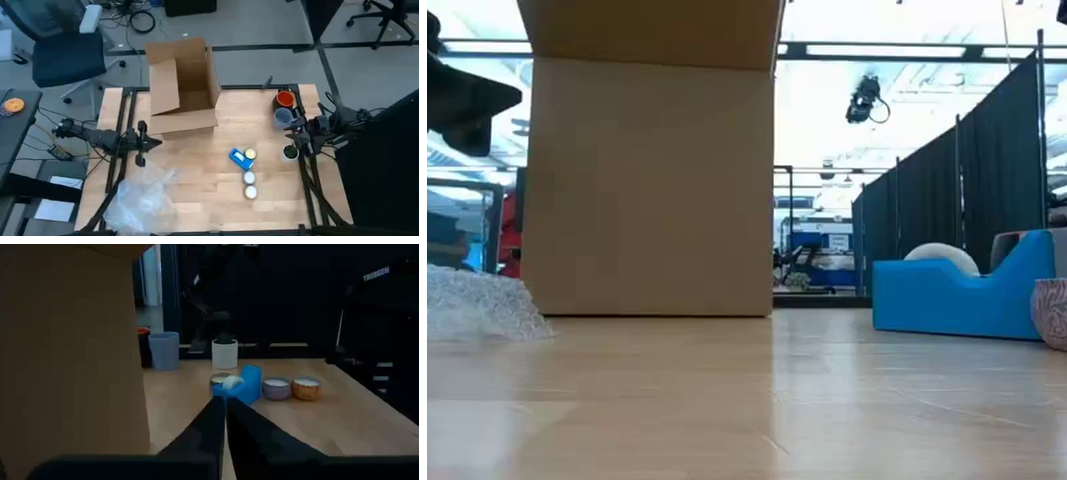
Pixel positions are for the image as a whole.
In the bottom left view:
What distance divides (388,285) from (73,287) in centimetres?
91.7

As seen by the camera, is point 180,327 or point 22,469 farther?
point 180,327

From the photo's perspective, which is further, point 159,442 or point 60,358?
point 159,442

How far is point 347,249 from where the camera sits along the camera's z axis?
836mm

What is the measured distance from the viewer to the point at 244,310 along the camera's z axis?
95.2cm

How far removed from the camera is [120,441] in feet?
0.782

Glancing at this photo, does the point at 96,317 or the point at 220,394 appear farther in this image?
the point at 220,394

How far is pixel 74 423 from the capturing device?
0.165m

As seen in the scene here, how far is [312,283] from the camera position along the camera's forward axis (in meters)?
0.882

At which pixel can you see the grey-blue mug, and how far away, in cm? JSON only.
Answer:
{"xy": [164, 352], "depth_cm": 66.5}

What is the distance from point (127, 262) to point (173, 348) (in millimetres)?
436

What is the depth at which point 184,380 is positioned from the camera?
2.020ft

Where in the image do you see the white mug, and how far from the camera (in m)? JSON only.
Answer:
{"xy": [224, 353], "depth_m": 0.670}

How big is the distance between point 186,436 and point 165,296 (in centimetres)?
106.6

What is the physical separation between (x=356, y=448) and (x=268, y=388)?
0.635 ft

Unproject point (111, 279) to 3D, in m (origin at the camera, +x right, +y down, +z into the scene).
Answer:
(-0.088, -0.074, 0.209)

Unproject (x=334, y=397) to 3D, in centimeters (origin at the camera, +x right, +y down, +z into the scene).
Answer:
(27.2, 7.8, 51.4)

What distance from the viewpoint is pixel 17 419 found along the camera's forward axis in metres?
0.120

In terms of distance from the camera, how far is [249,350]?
2.655ft
